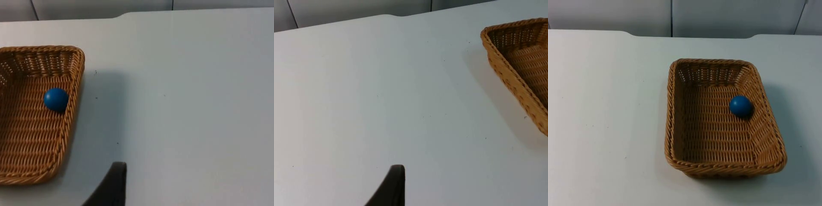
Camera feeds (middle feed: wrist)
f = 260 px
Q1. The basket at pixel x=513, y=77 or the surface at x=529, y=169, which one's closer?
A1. Closer: the surface at x=529, y=169

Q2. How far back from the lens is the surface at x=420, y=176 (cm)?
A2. Approximately 43.1 cm.

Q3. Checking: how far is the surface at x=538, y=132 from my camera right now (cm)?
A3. 48.5 cm or so.

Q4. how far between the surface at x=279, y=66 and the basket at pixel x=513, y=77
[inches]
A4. It comes to 20.4 in.

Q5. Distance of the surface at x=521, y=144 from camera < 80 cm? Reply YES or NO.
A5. YES

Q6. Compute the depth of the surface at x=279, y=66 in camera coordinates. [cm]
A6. The camera is 61.8 cm from the surface at x=279, y=66.

